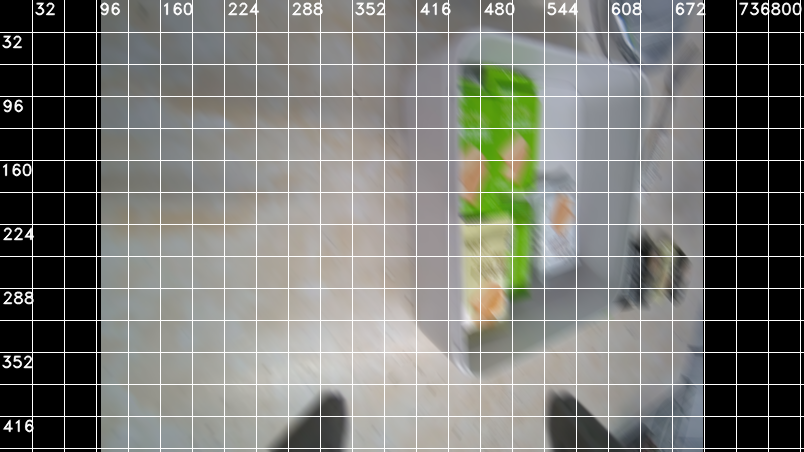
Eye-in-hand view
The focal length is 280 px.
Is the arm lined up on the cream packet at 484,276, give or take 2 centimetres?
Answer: No.
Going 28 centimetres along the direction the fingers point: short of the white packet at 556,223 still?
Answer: No.
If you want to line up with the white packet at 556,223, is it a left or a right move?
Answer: Right.
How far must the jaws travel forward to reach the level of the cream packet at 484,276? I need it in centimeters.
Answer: 10.0 centimetres.
